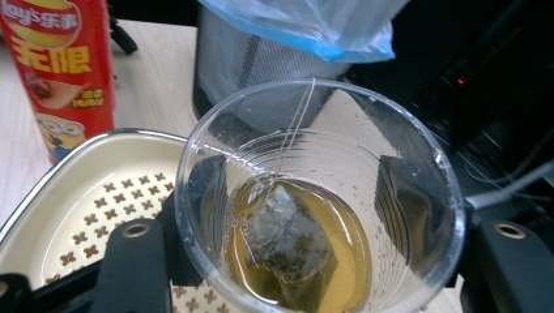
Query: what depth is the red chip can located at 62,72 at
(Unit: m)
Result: 0.210 metres
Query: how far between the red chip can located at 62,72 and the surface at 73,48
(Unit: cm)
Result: 2.2 centimetres
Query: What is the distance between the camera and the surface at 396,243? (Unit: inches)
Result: 4.2 inches
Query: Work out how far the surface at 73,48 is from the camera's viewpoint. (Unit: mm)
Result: 201 millimetres
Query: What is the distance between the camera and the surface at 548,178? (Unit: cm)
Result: 154.1 centimetres
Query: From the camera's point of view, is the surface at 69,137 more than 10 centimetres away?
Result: Yes
